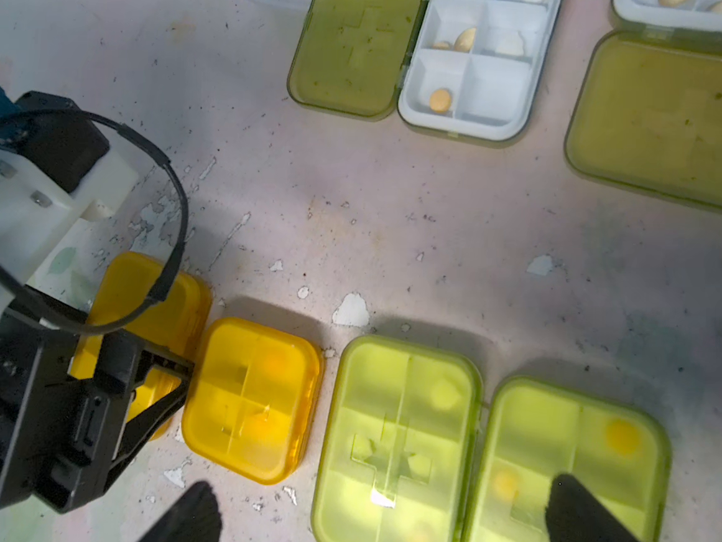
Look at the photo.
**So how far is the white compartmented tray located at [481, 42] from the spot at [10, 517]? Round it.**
The 3D distance between the white compartmented tray located at [481, 42] and the spot at [10, 517] comes to 0.41 m.

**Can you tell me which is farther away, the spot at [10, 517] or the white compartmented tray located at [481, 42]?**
In terms of distance to the camera, between the spot at [10, 517] and the white compartmented tray located at [481, 42] the larger belongs to the spot at [10, 517].

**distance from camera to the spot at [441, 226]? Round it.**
In this image, the depth of the spot at [441, 226] is roughly 0.22 m.

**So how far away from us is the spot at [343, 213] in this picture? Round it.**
In camera coordinates, the spot at [343, 213] has a depth of 0.24 m.

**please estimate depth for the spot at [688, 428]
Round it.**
From where the picture was taken, the spot at [688, 428] is about 0.18 m away.

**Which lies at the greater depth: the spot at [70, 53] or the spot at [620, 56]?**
From the camera's viewpoint, the farther of the spot at [70, 53] and the spot at [620, 56] is the spot at [70, 53].

